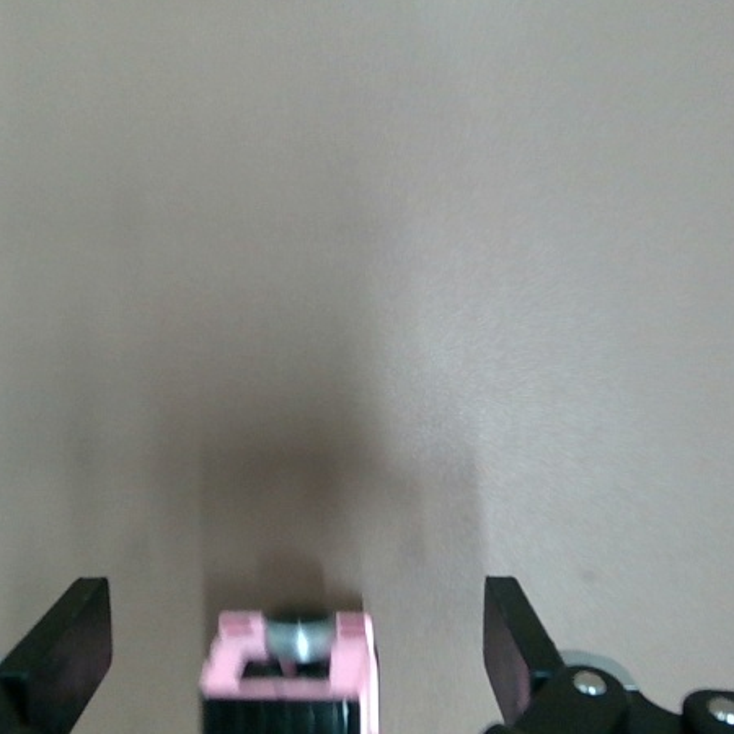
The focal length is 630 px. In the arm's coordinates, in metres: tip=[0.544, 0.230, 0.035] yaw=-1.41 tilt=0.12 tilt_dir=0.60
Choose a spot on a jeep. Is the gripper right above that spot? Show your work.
Jeep: pixel (287, 672)
Going straight down, the gripper lands at: (312, 545)
Gap right in the picture ≈ -0.004 m
Gap up in the picture ≈ -0.026 m
Picture right, in the arm's axes = (cos(yaw), sin(yaw)) = (cos(-1.41), sin(-1.41)) = (0.160, -0.987)
Picture up, in the arm's axes = (-sin(yaw), cos(yaw)) = (0.987, 0.160)
Move = gap right × picture right + gap up × picture up = -0.004 × (0.160, -0.987) + (-0.026) × (0.987, 0.160) = (-0.026, 0.000) m
Goal = tip + move = (0.544, 0.230) + (-0.026, 0.000) = (0.518, 0.230) m
Distance to move = √((-0.026)² + 0.000²) = 0.026 m
Lined up (within 0.02 m)? 0.026 ≥ 0.02, so no
